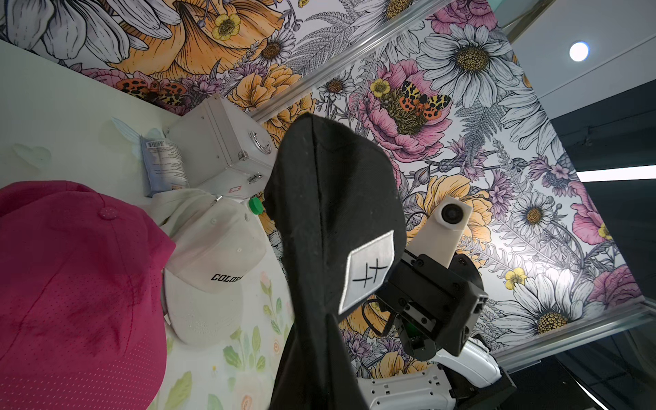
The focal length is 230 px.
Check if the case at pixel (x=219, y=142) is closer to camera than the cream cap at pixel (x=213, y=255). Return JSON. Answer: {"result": false}
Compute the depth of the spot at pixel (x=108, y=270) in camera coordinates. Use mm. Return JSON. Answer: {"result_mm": 244}
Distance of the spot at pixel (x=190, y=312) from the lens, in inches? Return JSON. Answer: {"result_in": 14.4}
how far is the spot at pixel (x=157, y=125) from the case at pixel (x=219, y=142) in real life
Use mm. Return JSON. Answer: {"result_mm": 167}
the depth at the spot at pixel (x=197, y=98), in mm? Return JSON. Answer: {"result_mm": 632}
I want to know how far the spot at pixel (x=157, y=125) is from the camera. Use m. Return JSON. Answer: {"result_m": 0.530}
